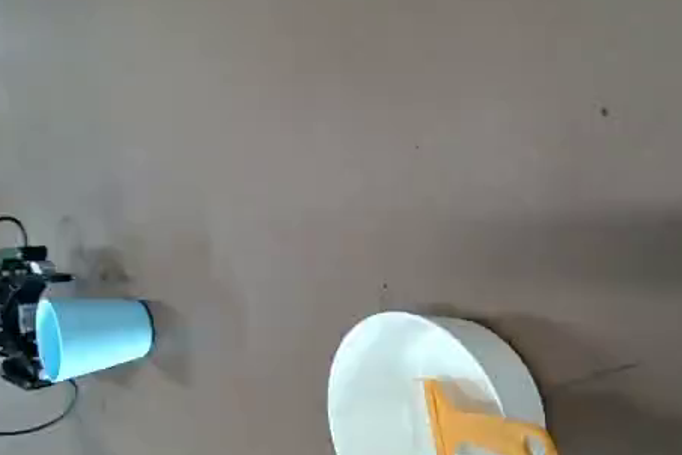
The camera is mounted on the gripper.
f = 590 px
[INFO] gripper opening for the blue cup: 7 cm
[INFO] true length of the blue cup: 10 cm
